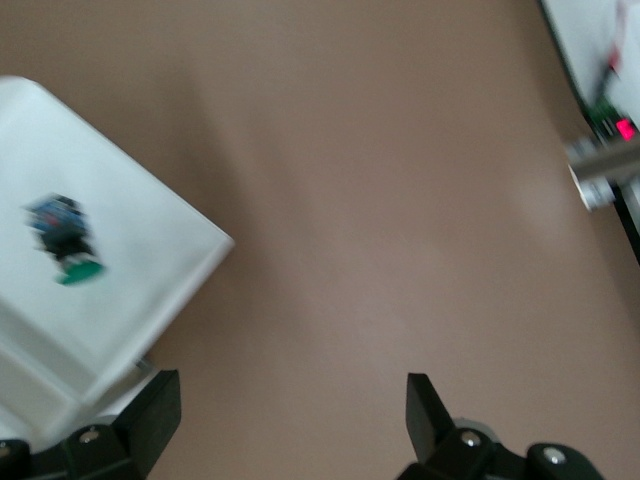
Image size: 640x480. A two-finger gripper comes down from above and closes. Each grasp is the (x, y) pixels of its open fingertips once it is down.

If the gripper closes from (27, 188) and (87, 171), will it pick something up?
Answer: No

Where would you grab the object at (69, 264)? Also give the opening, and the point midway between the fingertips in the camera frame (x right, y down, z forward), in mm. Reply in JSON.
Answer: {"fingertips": [[39, 249], [113, 221]], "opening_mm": 77, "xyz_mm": [-247, -6, 385]}

